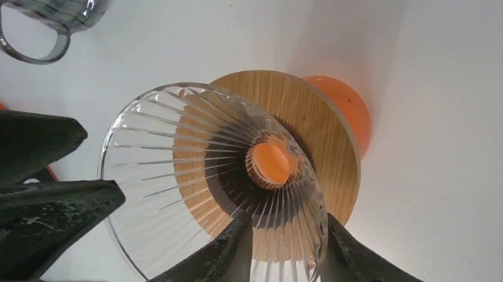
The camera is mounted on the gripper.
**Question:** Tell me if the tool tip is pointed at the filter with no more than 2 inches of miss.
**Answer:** yes

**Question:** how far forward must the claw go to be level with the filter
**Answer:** It's 1.1 inches.

